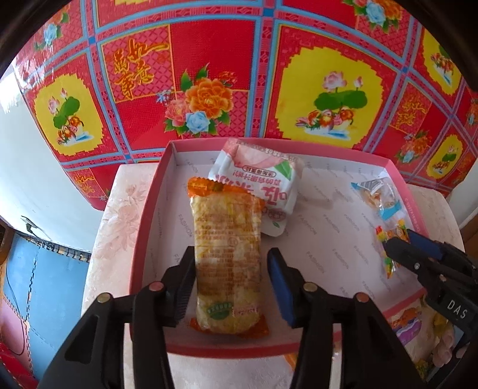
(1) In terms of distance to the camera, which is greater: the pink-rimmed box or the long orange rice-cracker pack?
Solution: the pink-rimmed box
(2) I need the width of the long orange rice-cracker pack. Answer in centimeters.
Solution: about 3.9 centimetres
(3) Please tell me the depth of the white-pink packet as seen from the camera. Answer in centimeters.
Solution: about 13.7 centimetres
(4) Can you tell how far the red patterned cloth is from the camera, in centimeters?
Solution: about 11.1 centimetres
